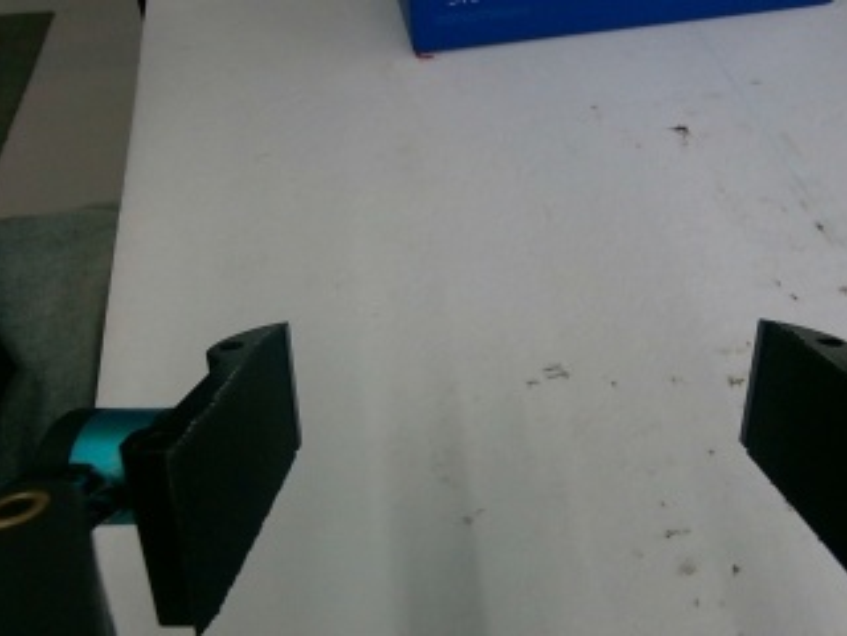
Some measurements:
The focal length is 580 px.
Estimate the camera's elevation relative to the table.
19.4 cm
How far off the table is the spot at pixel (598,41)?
0.0 cm
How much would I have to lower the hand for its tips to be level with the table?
9.4 cm
